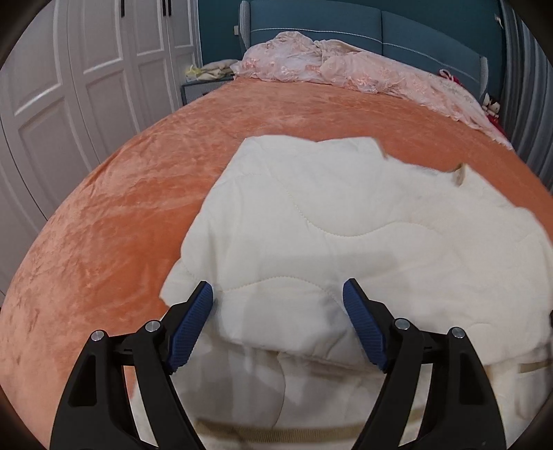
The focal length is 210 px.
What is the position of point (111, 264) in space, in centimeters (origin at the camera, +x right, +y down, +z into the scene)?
(-16.0, 3.9, 15.8)

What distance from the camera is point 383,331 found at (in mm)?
67

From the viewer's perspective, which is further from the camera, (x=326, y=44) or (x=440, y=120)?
(x=326, y=44)

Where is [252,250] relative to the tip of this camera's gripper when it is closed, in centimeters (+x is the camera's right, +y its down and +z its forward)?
(-1.5, -1.8, 0.7)

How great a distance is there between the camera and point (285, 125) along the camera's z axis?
15.33 inches

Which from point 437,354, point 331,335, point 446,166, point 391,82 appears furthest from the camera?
point 391,82

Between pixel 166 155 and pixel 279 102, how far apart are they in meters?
0.372

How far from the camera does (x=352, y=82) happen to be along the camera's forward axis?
2.517 feet

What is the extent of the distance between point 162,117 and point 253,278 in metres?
1.482

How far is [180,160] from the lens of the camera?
0.952 ft

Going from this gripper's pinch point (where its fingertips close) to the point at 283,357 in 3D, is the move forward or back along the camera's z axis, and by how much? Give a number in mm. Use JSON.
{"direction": "back", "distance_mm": 27}

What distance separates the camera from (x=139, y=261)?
0.164 metres

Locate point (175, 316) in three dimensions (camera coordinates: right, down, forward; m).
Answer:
(-0.042, 0.038, 0.076)

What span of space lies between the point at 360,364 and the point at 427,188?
223 millimetres

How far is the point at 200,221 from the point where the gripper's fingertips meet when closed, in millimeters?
70

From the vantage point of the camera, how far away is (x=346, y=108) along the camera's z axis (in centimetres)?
50.9

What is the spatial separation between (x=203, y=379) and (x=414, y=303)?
13.6cm

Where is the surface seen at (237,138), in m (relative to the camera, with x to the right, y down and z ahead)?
(-0.067, -0.147, 0.341)

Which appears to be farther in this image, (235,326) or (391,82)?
(391,82)

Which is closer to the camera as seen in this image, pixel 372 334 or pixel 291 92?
pixel 372 334

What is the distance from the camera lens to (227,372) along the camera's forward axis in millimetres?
96

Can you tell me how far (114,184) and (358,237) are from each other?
1.087 feet

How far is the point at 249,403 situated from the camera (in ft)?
0.278

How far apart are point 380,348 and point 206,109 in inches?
23.79

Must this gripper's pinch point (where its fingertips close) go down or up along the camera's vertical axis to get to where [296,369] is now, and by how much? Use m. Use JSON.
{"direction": "down", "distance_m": 0.046}

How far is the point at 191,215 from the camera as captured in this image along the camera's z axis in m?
0.207

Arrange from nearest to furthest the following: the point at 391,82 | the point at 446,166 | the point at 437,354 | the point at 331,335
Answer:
the point at 437,354 → the point at 331,335 → the point at 446,166 → the point at 391,82
